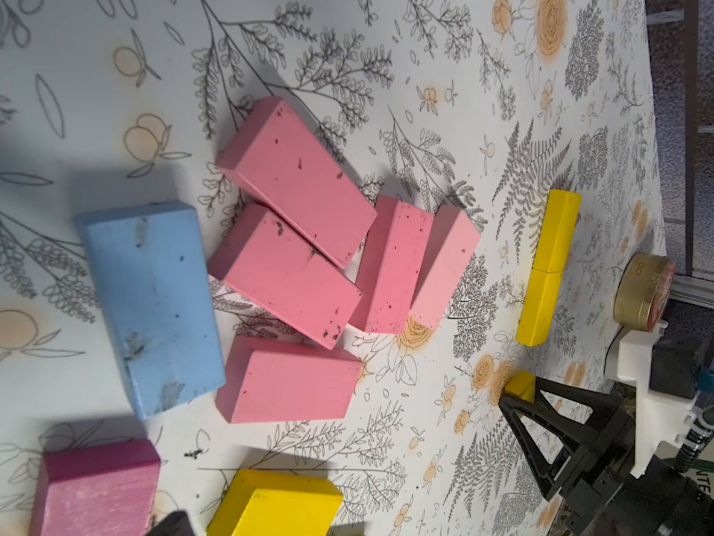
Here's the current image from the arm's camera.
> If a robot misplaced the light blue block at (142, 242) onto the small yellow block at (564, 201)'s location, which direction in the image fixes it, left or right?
left
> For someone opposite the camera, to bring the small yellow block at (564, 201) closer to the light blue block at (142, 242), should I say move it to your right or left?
right
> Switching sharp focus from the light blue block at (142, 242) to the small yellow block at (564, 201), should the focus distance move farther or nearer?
farther
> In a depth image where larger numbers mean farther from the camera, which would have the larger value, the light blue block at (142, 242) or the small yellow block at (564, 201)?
the small yellow block
